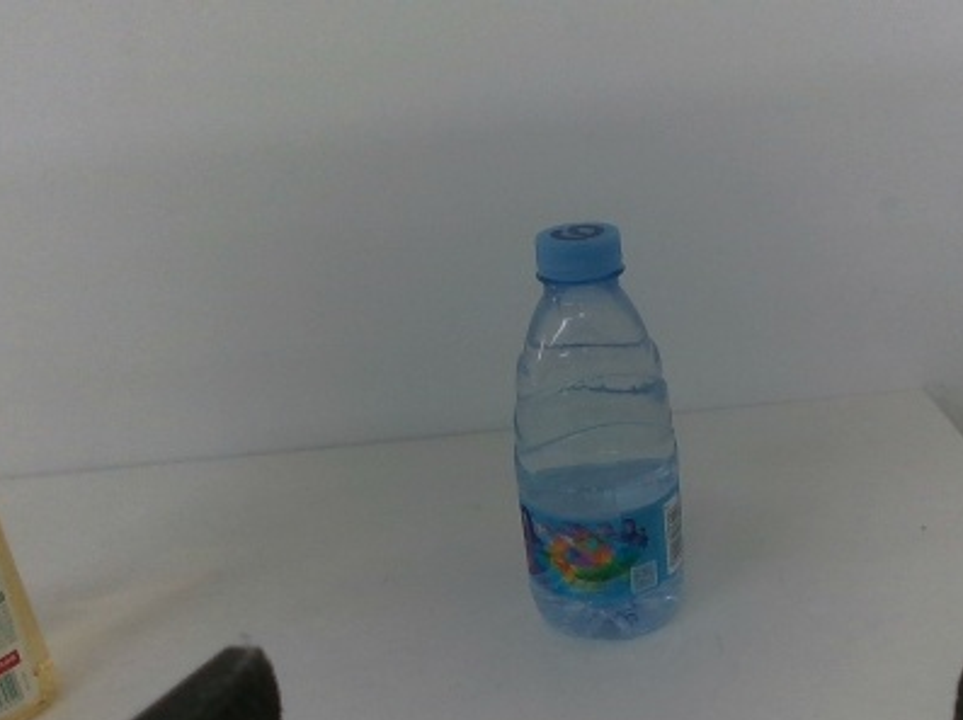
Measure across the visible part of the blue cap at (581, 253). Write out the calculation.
True size ~ 3.0 cm
Edge pixels: (537, 253), (619, 253)
Apparent size = 619 - 537 = 82 px
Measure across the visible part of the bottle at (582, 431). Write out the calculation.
True size ~ 6.0 cm
Edge pixels: (515, 436), (670, 425)
Apparent size = sqrt((670 - 515)**2 + (436 - 425)**2) = 155 px
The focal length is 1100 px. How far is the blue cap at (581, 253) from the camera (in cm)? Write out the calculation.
Depth = focal length * true size / apparent size = 1100 * 3.0 / 82 = 40.2 cm
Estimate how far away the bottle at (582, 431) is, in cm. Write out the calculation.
Depth = focal length * true size / apparent size = 1100 * 6.0 / 155 = 42.6 cm
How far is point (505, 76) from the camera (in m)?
0.57
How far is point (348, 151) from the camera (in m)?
0.59
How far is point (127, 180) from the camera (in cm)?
59.9
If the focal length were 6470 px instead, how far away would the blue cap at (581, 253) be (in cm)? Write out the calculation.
Depth = focal length * true size / apparent size = 6470 * 3.0 / 82 = 236.7 cm
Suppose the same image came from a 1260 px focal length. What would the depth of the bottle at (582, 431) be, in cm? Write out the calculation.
Depth = focal length * true size / apparent size = 1260 * 6.0 / 155 = 48.8 cm
